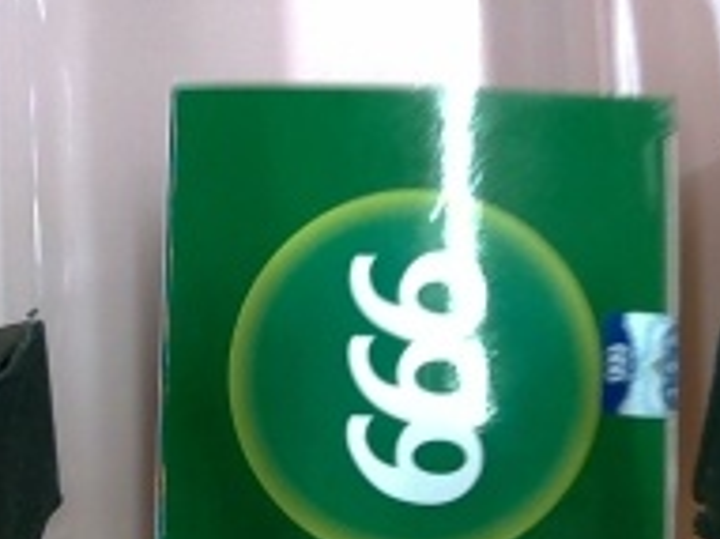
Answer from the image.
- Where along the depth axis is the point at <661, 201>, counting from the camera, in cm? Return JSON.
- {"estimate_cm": 16.0}
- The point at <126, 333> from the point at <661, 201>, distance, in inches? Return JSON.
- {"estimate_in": 5.0}
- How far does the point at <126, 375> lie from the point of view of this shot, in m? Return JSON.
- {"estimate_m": 0.202}
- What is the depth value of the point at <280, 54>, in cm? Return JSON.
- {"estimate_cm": 21.3}
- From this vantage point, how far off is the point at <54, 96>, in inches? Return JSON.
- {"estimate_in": 8.1}
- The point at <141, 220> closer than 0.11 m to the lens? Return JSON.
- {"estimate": false}
